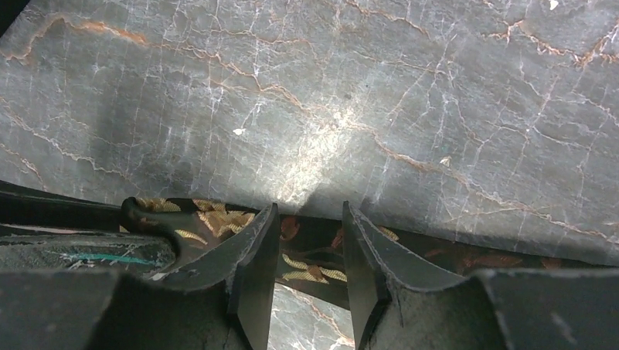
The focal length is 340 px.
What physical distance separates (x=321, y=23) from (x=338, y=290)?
13.3 centimetres

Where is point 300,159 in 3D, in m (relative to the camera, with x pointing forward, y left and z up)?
(0.172, 0.004, 0.008)

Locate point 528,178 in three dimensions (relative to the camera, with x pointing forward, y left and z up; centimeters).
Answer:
(14.0, -9.3, -0.2)

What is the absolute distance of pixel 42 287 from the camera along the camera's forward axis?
34 millimetres

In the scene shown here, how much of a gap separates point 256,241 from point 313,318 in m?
0.096

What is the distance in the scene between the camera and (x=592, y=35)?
0.129m

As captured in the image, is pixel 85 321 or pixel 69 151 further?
pixel 69 151

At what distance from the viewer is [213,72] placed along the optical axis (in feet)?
0.602

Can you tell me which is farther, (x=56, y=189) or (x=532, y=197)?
(x=56, y=189)

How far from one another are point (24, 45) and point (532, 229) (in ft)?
1.058

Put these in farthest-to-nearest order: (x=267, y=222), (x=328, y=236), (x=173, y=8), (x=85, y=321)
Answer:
(x=173, y=8), (x=328, y=236), (x=267, y=222), (x=85, y=321)

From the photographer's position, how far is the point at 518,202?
142 millimetres

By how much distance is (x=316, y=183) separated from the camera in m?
0.170

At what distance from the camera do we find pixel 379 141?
15.9 centimetres

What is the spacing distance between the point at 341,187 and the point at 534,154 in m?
0.085

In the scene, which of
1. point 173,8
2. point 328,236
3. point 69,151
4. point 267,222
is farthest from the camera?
point 69,151

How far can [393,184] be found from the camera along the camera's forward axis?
0.518ft

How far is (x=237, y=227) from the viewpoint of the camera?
0.565 ft

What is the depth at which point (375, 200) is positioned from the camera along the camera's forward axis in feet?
0.529

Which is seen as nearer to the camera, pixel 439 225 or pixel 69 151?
pixel 439 225

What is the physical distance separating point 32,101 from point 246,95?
0.166 m

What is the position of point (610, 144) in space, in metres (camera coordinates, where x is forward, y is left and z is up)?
(0.130, -0.120, 0.012)
